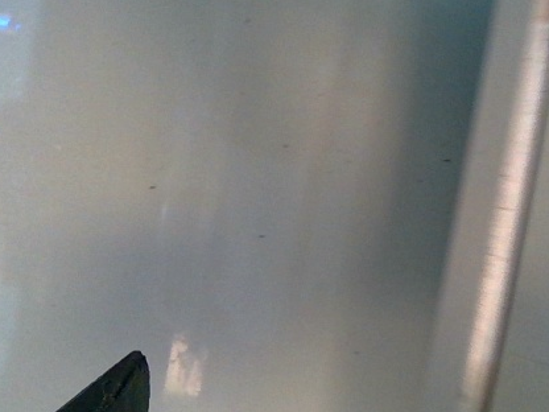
As far as I can tell, point (421, 87) is 30.0 centimeters from the camera.
The camera's distance to point (199, 209) is greater than its distance to point (532, 275) by 12.4 centimeters.
Point (206, 107) is at a depth of 24.6 centimeters.
Between point (93, 275) and point (316, 213), the nearer to the camera turns out to be point (93, 275).
The estimated depth of point (298, 82) from the camera is 26.6 centimeters.
Point (199, 209) and point (93, 275) are 5.4 centimeters apart.
As the crow flies, point (532, 275) to point (421, 87) is 19.8 centimeters.
